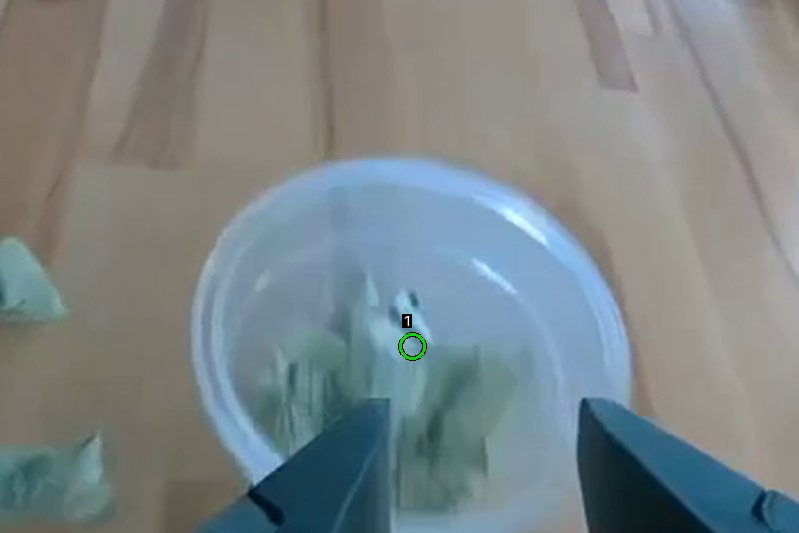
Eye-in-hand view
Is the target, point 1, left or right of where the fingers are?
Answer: left
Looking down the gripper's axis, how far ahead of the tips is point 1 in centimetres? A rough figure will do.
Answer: roughly 11 cm
